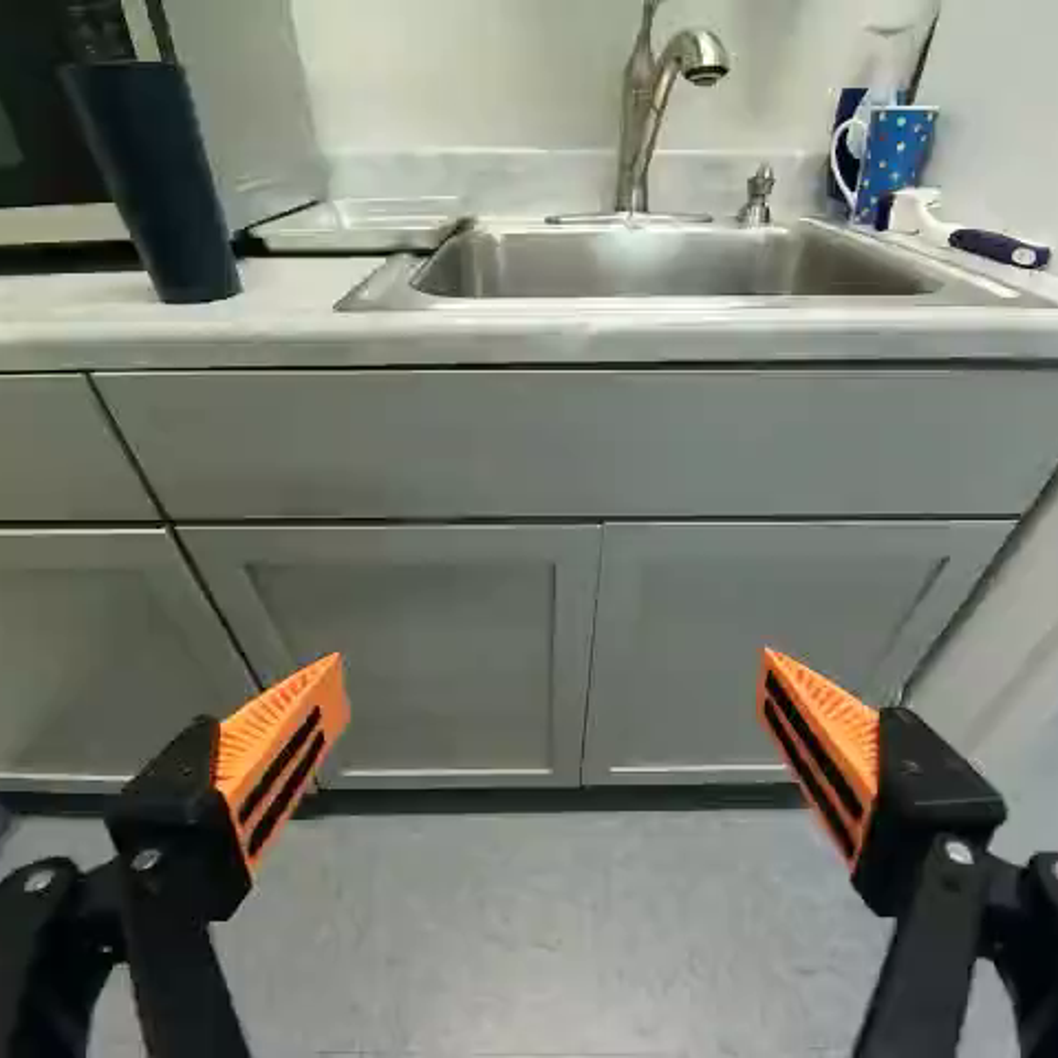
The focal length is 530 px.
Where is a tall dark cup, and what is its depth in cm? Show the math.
Position in the image: (137, 115)
Edges: (110, 193), (207, 163)
Size in the image = sqrt((207 - 110)**2 + (193 - 163)**2) = 102 px
Real size ~ 8.1 cm
Distance = focal length * real size / size in the image = 530 * 8.1 / 102 = 42.1 cm
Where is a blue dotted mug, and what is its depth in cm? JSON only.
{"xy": [895, 131], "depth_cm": 70.1}
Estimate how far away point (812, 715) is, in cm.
14.4
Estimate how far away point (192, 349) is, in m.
0.441
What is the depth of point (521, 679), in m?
0.673
